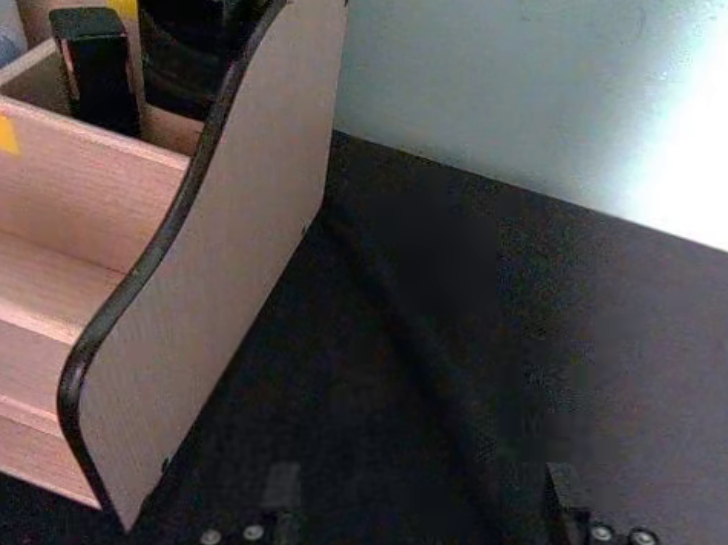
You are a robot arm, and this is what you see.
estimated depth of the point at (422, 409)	25.6 centimetres
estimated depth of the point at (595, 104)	33.8 centimetres
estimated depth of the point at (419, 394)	26.0 centimetres
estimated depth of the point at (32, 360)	16.6 centimetres
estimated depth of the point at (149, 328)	17.2 centimetres
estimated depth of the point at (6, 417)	22.2 centimetres
